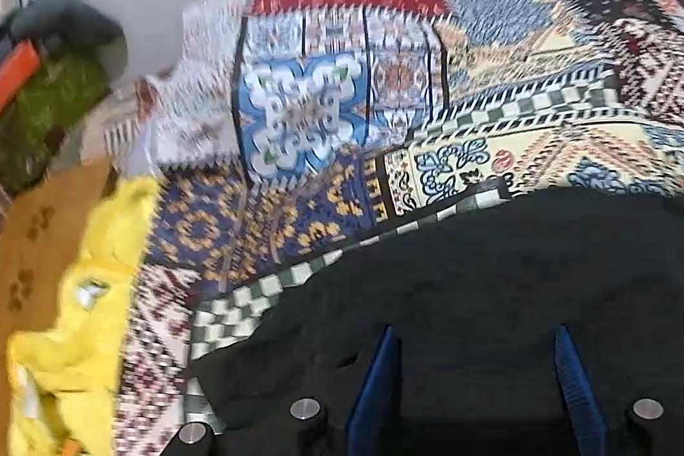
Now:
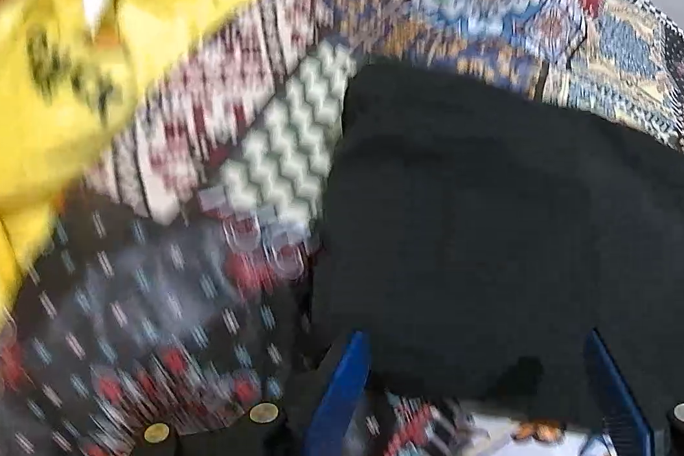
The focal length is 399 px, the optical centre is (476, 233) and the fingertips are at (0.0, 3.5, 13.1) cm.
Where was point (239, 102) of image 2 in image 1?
[167, 428]
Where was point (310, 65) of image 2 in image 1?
[196, 345]
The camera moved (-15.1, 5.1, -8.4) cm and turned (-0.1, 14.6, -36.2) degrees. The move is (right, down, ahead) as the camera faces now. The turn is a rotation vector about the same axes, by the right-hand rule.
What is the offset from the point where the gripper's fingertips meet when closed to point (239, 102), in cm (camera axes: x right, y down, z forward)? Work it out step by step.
Match in image 1: (167, 428)
Lens distortion: too large to triangulate
Depth ≈ 20.9 cm
Right of the camera ≈ -14.9 cm
Down from the camera ≈ -8.2 cm
From the fingertips = (right, down, depth) - fingertips = (-14.9, -8.2, 20.9) - (0.0, 3.5, 13.1) = (-14.9, -11.7, 7.8) cm
Between the fingers? no
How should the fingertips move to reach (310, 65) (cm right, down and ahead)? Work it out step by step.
Match in image 1: (196, 345)
Lens distortion: too large to triangulate
Depth ≈ 26.2 cm
Right of the camera ≈ -12.5 cm
Down from the camera ≈ -12.7 cm
From the fingertips = (right, down, depth) - fingertips = (-12.5, -12.7, 26.2) - (0.0, 3.5, 13.1) = (-12.5, -16.2, 13.1) cm
Between the fingers? no
